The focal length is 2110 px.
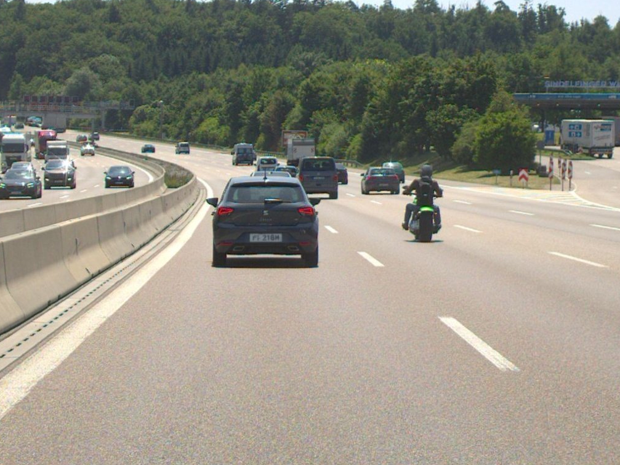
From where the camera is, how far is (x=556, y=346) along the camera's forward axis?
19406 mm

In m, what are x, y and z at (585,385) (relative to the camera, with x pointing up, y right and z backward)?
(-1.14, 2.06, -15.80)

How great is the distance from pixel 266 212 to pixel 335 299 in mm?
5398

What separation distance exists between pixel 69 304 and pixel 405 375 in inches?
312

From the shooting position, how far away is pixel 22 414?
45.4ft

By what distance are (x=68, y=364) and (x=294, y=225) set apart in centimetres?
1462

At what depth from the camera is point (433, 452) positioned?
473 inches

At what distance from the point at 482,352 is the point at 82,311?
6.78m

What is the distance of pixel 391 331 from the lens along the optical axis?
21.2 metres

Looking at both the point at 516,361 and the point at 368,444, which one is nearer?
the point at 368,444

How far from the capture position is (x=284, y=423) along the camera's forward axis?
1346 centimetres

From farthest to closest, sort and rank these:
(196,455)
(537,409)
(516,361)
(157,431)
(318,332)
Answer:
(318,332)
(516,361)
(537,409)
(157,431)
(196,455)

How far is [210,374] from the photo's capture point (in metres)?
16.8

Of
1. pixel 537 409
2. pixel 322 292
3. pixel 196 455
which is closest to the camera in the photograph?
pixel 196 455

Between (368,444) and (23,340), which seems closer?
(368,444)

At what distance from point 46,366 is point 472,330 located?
226 inches

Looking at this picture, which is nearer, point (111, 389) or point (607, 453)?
point (607, 453)

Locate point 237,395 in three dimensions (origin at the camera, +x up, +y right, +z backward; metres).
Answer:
(-1.15, -0.51, -15.05)

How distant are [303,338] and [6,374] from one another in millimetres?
4185

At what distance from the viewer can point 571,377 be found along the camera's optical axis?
16539 millimetres

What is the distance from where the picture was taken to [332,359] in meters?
18.2

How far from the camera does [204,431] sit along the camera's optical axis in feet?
42.4

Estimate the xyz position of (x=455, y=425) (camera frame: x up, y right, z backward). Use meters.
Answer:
(-1.22, 0.92, -13.46)
